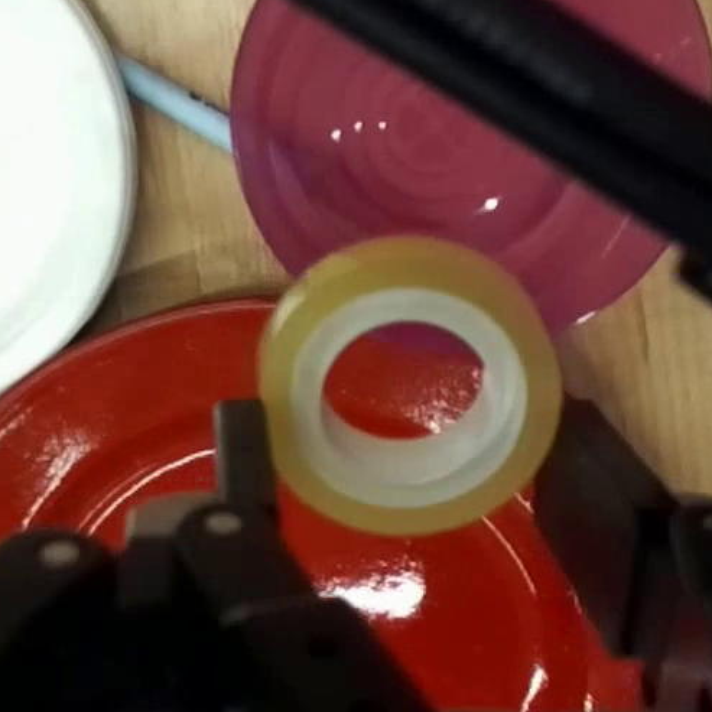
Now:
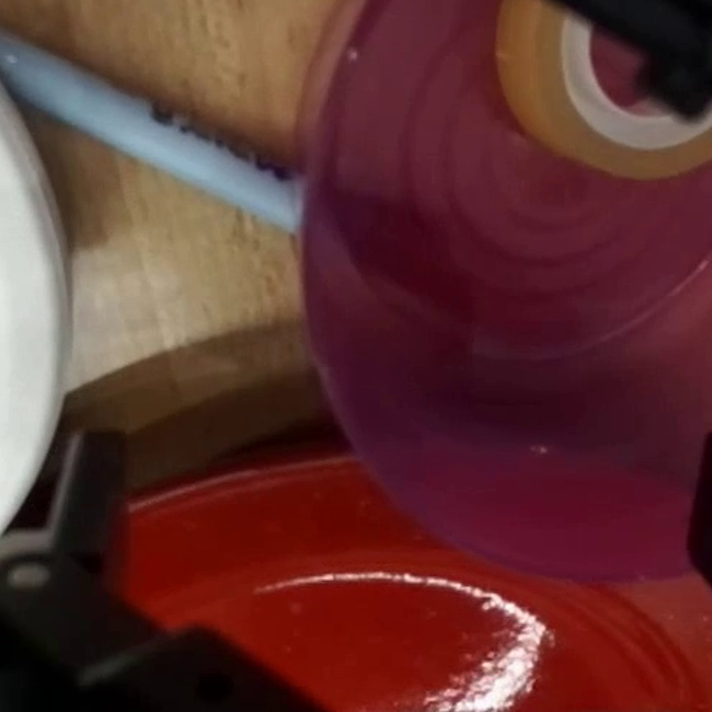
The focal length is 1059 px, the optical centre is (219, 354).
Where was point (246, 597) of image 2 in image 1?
hidden
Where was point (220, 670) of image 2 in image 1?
on the gripper
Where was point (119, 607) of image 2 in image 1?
on the gripper
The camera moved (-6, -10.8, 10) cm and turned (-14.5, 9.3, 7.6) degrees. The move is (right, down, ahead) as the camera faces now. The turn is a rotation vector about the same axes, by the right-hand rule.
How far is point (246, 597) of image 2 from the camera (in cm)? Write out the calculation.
Match in image 1: hidden, so can't triangulate
Depth by eye ≈ 22.7 cm
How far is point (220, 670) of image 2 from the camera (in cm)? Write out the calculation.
Match in image 1: it moves with the camera, so can't triangulate
Depth by eye ≈ 9.1 cm
